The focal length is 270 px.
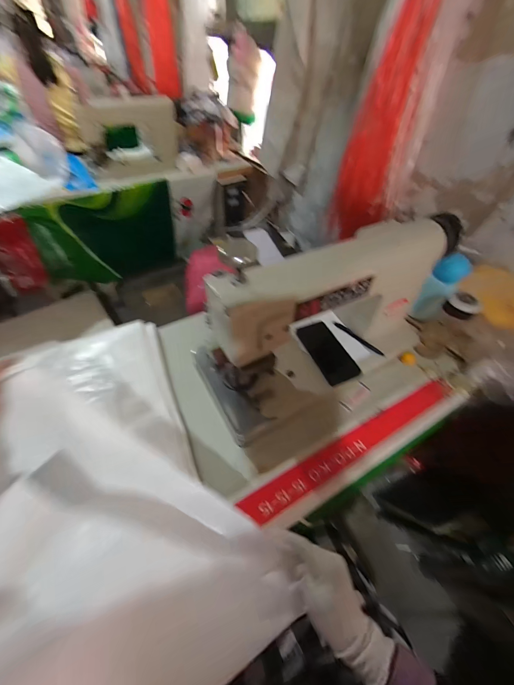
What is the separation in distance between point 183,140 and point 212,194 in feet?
1.099

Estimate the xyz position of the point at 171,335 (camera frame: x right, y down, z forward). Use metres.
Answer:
(-0.220, -0.019, 0.702)

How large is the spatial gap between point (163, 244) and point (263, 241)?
67.3 centimetres

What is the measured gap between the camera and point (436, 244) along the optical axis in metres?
0.558

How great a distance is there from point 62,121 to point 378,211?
225.2 cm

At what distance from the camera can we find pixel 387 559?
3.463 ft

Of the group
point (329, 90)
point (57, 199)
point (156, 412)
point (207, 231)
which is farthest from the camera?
point (207, 231)

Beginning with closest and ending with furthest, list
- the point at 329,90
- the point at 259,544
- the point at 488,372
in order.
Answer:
1. the point at 259,544
2. the point at 488,372
3. the point at 329,90

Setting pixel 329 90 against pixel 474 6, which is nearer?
pixel 474 6

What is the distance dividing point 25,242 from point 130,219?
795 mm

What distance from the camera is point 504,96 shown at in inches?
29.26

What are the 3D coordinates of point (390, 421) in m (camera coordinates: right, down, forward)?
(0.286, 0.170, 0.585)

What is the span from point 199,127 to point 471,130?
1.381m

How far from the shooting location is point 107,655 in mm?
254

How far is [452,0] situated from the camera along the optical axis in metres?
0.692

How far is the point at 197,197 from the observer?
64.56 inches

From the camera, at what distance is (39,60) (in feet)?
5.576

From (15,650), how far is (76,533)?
8.4cm

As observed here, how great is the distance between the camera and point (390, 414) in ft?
1.944

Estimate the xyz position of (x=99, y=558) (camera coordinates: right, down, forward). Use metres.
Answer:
(-0.166, 0.228, 0.288)

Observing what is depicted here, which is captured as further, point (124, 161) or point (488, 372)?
point (124, 161)

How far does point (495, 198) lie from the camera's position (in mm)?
791

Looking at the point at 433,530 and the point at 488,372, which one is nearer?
the point at 488,372
